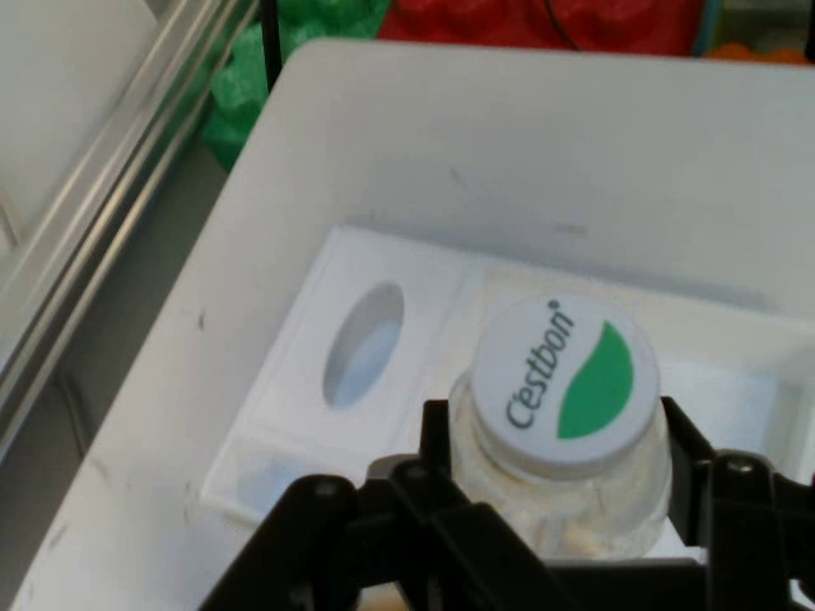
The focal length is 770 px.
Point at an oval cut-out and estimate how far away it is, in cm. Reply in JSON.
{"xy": [364, 344], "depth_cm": 54.5}
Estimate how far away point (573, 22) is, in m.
0.75
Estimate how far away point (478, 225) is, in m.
0.58
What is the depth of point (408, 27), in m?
0.83
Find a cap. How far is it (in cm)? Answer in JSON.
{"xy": [567, 383], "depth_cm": 14.6}
